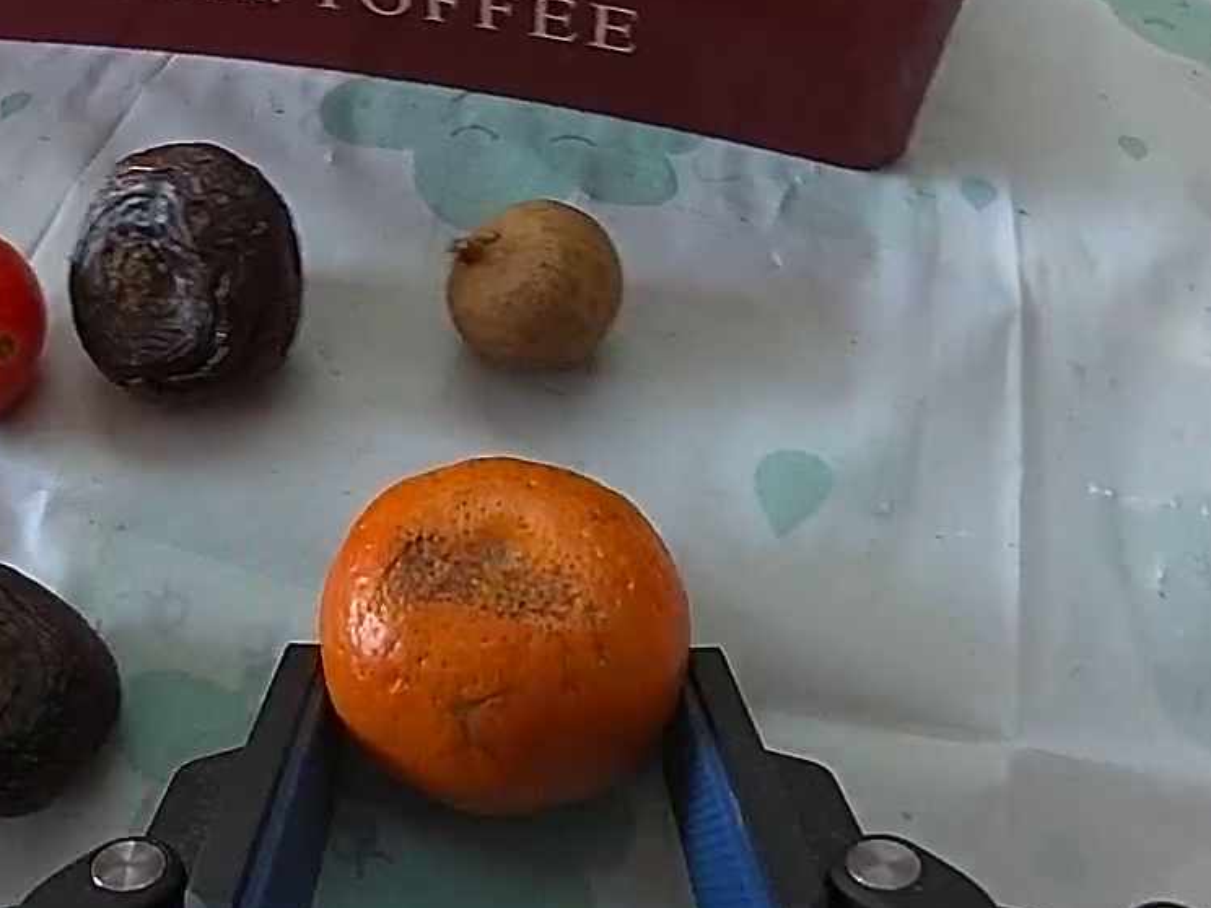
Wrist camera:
### Let's figure out how wide the orange at pixel x=502, y=619 is. Answer in inches. Answer in JSON.
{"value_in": 1.5}

### Which is further into the scene, the small brown fruit at pixel x=537, y=280 or the orange at pixel x=502, y=619? Answer in JSON.
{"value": "small brown fruit"}

### Determine whether the small brown fruit at pixel x=537, y=280 is narrower than 2 inches. Answer in JSON.
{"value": true}

### In three-dimensional space, how far apart are the orange at pixel x=502, y=619 and the small brown fruit at pixel x=537, y=280, in inches? Answer in JSON.
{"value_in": 2.1}

